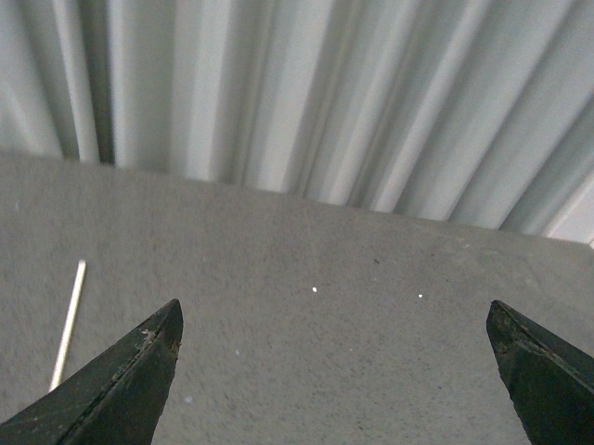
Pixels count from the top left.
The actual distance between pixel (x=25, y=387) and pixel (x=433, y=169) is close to 0.686 meters.
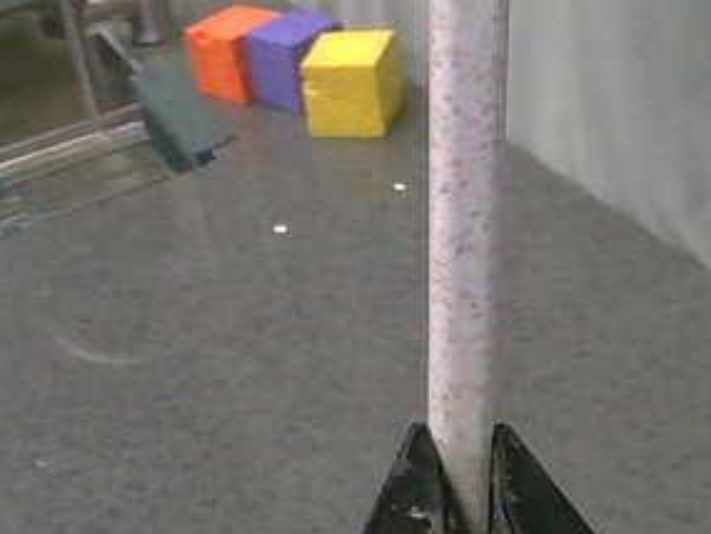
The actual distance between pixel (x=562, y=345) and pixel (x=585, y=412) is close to 0.054 meters.
